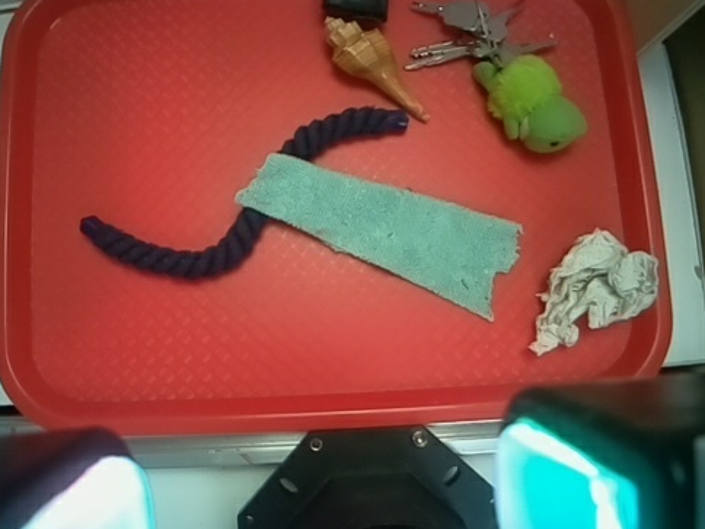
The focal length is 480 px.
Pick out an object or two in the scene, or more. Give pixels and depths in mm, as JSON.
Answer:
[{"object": "cloth", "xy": [389, 228], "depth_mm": 292}, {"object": "paper", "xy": [596, 289], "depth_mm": 278}]

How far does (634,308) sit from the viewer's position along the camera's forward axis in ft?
0.900

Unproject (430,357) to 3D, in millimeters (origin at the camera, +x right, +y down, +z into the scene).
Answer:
(47, 56, 288)

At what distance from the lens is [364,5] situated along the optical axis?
30.0 cm

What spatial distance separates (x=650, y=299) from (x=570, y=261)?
0.167ft

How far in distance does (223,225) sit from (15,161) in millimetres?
138

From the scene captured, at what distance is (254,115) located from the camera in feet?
0.999

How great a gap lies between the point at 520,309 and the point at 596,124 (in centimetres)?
13.4

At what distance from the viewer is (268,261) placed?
0.956 feet

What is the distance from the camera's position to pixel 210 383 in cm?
28.0

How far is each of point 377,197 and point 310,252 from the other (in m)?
0.052

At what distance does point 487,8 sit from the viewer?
317 millimetres

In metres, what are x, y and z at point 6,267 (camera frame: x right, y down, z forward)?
(-0.208, 0.001, 0.271)

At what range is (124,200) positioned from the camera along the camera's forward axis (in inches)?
11.53

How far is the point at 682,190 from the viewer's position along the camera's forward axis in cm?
31.7
